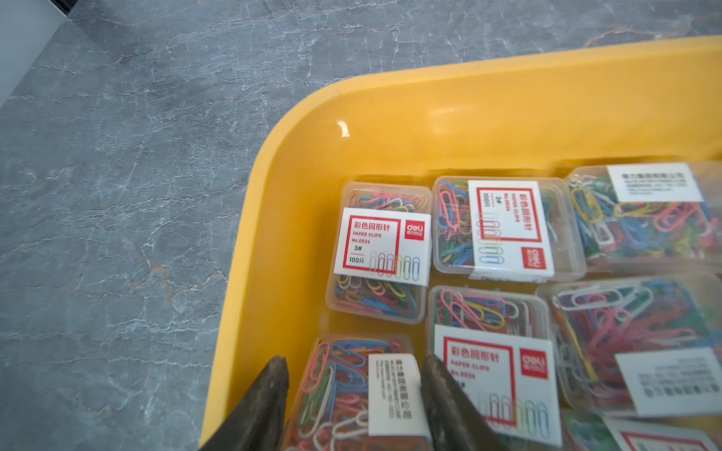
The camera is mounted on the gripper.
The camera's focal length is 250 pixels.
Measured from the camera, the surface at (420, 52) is 0.21 meters away.
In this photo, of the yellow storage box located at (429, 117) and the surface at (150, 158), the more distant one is the surface at (150, 158).
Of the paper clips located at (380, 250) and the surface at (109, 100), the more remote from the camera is the surface at (109, 100).
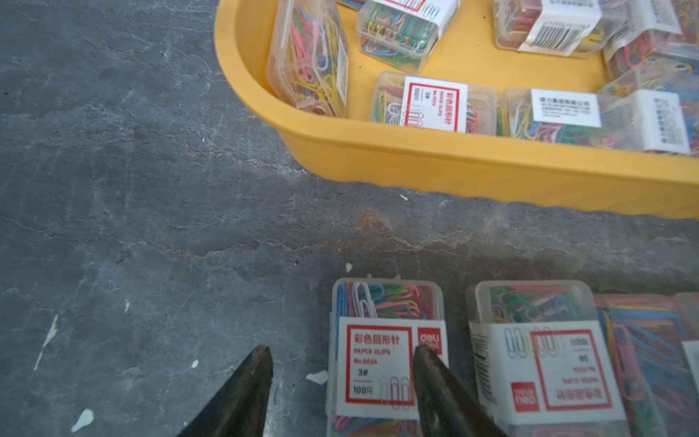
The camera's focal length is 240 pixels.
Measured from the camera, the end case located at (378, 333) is 0.11 meters away.
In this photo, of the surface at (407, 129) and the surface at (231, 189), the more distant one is the surface at (231, 189).
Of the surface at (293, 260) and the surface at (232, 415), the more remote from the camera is the surface at (293, 260).
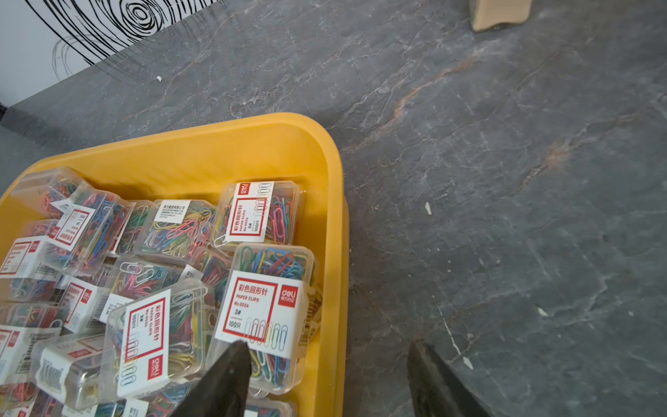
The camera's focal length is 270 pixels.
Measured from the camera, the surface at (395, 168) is 0.21 meters away.
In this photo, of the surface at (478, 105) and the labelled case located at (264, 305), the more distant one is the surface at (478, 105).
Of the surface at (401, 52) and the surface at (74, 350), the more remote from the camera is the surface at (401, 52).
